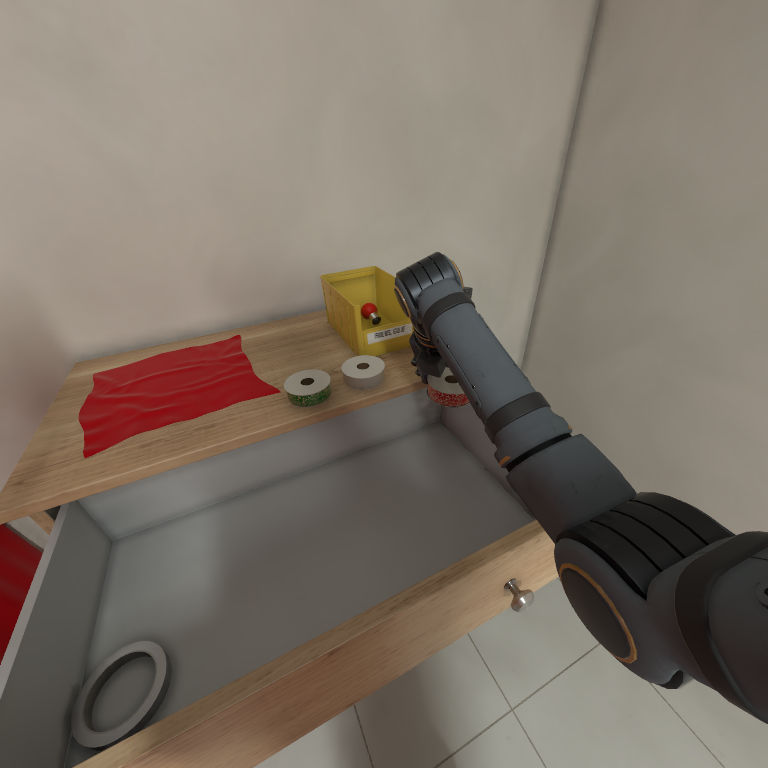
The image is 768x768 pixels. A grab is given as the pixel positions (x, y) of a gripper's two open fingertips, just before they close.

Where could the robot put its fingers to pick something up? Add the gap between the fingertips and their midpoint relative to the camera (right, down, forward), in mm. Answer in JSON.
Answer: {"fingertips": [[284, 396], [333, 386]], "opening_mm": 90, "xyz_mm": [-139, 14, 633]}

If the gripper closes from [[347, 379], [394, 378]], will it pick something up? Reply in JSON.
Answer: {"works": false, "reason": "finger_hits_object"}

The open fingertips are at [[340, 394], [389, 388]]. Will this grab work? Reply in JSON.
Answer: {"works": false, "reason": "slips"}

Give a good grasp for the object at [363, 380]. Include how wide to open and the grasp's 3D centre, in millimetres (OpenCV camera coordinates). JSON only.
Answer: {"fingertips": [[340, 377], [386, 373]], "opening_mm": 90, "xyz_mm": [-40, -16, 669]}

